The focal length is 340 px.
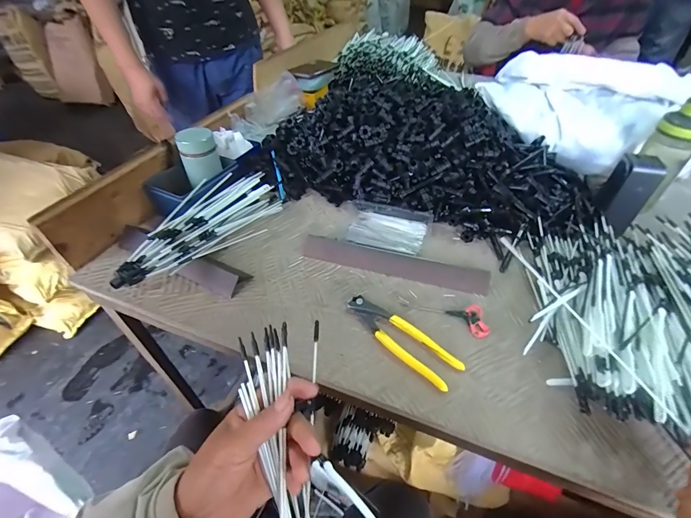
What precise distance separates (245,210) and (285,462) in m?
0.42

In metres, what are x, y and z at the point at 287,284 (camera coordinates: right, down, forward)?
(-0.085, 0.038, 0.505)

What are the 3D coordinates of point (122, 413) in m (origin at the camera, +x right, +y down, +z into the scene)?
(-0.777, 0.539, 1.187)

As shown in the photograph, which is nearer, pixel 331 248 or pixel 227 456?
pixel 227 456

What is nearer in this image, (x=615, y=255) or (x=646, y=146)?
(x=615, y=255)

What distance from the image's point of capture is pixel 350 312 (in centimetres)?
46.5

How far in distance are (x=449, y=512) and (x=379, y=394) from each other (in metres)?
0.76

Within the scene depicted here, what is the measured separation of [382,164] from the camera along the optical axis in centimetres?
63.2

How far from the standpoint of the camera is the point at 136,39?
1.11 meters

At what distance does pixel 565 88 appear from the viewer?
2.310ft

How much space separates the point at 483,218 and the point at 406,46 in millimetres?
866

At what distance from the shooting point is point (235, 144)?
70.3 centimetres

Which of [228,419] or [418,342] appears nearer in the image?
[228,419]

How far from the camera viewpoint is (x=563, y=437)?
0.35 meters

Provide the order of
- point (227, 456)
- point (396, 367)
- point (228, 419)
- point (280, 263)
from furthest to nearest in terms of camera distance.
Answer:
1. point (280, 263)
2. point (396, 367)
3. point (228, 419)
4. point (227, 456)

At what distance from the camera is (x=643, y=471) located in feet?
1.09

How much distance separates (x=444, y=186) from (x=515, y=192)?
0.13 meters

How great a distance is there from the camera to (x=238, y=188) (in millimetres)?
590

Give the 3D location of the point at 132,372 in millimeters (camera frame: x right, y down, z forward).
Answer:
(-816, 435, 1304)

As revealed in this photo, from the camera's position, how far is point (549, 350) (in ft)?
1.40

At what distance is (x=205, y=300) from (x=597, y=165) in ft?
2.56

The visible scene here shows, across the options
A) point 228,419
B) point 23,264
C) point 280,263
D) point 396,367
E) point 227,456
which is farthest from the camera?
point 23,264

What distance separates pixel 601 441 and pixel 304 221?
50.5 centimetres
